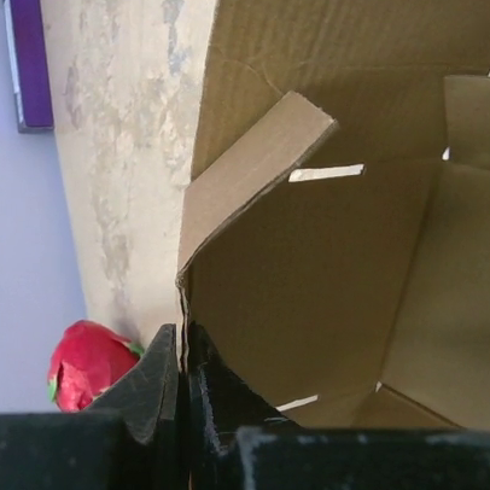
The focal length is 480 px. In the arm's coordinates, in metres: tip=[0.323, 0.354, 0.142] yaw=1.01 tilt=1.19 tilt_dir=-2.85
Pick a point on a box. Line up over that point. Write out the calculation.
Box: pixel (390, 295)
Spot straight below the gripper: (370, 302)
Offset right in the picture ≈ -0.003 m
Offset up in the picture ≈ 0.001 m
Picture right, in the arm's axes = (cos(yaw), sin(yaw)) = (cos(1.01), sin(1.01)) = (0.532, 0.847)
Picture up, in the arm's axes = (-sin(yaw), cos(yaw)) = (-0.847, 0.532)
Move = offset right × picture right + offset up × picture up = -0.003 × (0.532, 0.847) + 0.001 × (-0.847, 0.532) = (-0.002, -0.002) m
Target = tip + move = (0.323, 0.354) + (-0.002, -0.002) = (0.321, 0.352) m
Distance to move = √((-0.002)² + (-0.002)²) = 0.003 m
Lined up to begin with (within 0.02 m)? 0.003 < 0.02, so yes
